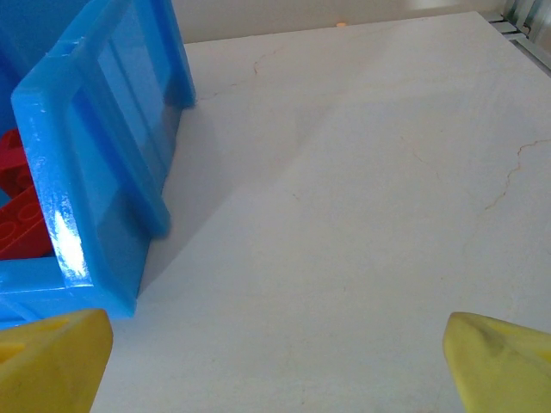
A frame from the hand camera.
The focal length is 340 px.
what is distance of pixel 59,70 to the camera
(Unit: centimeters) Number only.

11.4

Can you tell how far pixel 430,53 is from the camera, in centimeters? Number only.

31.5

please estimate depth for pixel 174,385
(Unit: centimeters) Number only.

14.9

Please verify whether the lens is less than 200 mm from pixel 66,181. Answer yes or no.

Yes.

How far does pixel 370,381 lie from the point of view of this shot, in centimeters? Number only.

14.4

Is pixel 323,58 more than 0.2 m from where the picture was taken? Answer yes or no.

Yes.

